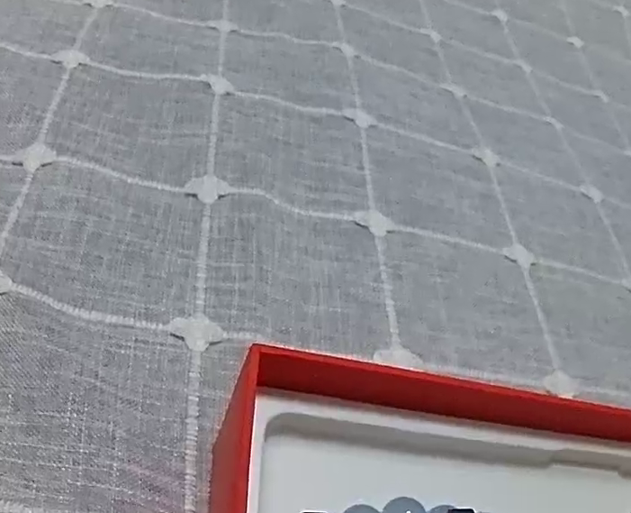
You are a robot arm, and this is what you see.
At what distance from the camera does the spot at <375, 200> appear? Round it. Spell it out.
Twenty-nine centimetres.

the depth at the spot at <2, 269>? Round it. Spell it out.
Twenty-one centimetres.

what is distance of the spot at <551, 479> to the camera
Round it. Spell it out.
Seventeen centimetres.

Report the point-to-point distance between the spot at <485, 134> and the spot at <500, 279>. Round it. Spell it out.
Eleven centimetres.

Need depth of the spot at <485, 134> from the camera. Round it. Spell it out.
Thirty-six centimetres.

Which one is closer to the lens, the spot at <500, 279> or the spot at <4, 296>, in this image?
The spot at <4, 296>.

